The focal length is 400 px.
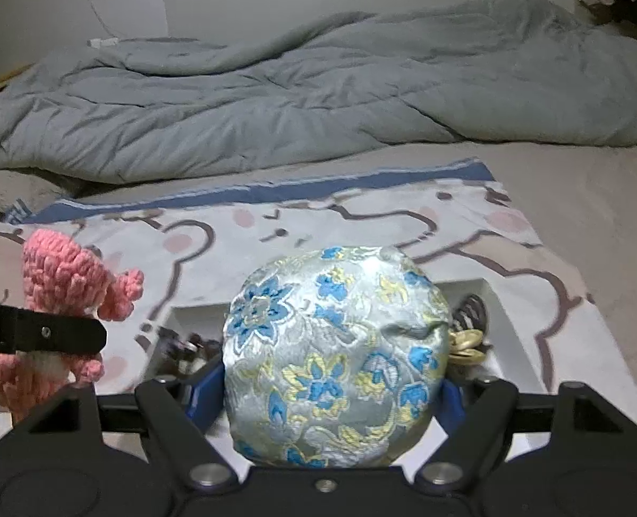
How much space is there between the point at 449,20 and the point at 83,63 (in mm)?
1005

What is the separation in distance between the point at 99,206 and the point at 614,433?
0.808m

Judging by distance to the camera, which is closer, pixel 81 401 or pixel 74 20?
pixel 81 401

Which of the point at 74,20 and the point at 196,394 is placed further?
the point at 74,20

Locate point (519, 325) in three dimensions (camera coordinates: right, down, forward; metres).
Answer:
(0.201, 0.067, 0.356)

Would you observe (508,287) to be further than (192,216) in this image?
No

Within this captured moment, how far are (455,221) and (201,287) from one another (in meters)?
0.341

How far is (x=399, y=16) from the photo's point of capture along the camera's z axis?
0.925 metres

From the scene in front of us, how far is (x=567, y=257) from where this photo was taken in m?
0.445

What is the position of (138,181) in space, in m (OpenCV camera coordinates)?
(-0.388, -0.167, 0.781)

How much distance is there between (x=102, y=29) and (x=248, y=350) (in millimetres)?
1436

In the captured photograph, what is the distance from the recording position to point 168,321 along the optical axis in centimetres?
36.6

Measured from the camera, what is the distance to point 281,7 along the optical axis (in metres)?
1.035

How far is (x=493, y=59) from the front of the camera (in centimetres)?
83.3

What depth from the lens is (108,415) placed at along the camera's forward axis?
7.9cm

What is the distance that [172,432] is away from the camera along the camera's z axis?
0.220 ft

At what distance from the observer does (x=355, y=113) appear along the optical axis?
0.752 m

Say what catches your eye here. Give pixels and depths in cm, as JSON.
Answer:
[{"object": "grey duvet", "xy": [321, 96], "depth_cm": 76.9}]
